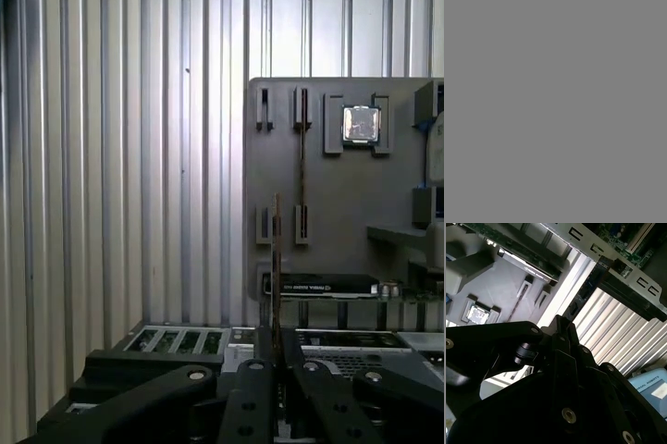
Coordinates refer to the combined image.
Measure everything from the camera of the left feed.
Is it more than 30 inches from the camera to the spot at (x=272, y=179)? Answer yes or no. No
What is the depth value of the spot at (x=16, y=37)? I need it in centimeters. Approximately 37.5 centimeters
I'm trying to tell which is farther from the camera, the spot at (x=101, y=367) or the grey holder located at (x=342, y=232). The grey holder located at (x=342, y=232)
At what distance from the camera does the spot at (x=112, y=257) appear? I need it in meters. Approximately 0.373 meters
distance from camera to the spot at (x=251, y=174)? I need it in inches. Approximately 13.9 inches
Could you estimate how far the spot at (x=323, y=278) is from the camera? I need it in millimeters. Approximately 298 millimeters
